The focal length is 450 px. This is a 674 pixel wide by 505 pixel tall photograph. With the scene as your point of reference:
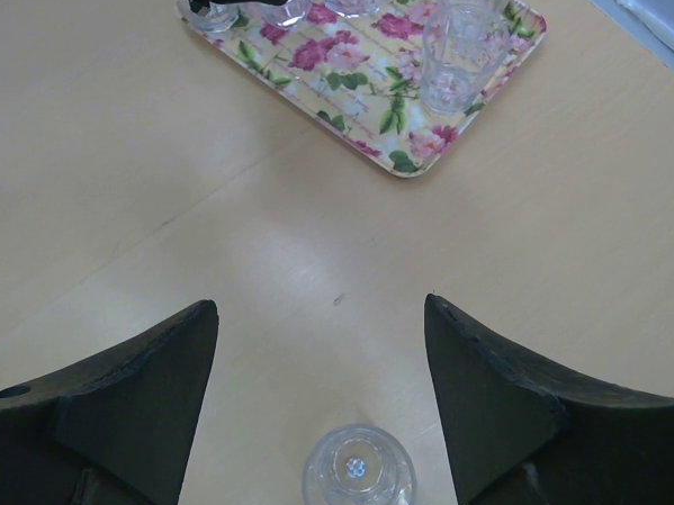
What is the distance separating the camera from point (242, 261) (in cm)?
35.9

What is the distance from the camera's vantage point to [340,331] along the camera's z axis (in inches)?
13.41

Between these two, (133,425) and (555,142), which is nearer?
(133,425)

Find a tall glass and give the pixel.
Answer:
(456, 45)

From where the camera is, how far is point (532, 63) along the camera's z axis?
403 millimetres

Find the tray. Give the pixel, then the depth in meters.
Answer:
(356, 83), 0.399 meters

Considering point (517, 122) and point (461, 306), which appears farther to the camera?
point (517, 122)

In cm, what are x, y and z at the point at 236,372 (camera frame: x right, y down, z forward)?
(-7.5, 9.1, 33.4)

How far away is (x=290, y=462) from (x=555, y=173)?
31.1cm

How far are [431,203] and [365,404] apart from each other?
0.168 m

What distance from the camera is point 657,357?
32.8cm

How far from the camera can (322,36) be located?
1.360ft

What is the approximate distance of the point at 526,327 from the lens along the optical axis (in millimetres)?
337

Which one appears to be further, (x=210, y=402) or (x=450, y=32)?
(x=450, y=32)

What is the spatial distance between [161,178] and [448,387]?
0.336 meters

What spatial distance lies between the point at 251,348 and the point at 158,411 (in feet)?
0.799

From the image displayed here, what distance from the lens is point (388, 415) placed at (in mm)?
322

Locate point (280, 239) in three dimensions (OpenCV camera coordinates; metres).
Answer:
(-0.046, -0.011, 0.363)

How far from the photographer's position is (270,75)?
406 millimetres
